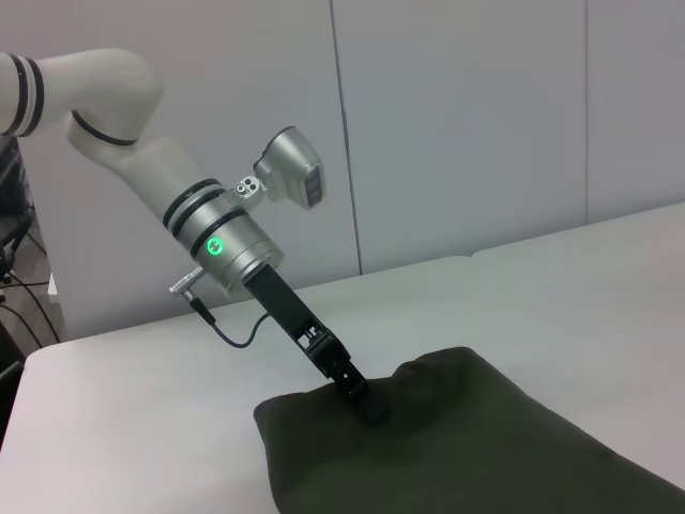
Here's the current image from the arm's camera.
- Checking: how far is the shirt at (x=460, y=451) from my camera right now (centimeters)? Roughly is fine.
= 49
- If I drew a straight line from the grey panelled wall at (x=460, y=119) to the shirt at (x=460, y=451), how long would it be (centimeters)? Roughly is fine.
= 55
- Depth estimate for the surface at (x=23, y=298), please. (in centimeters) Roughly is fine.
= 197
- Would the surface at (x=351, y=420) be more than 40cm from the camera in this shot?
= yep
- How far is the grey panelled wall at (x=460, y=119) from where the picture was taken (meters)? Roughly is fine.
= 0.92
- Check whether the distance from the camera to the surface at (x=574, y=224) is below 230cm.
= yep
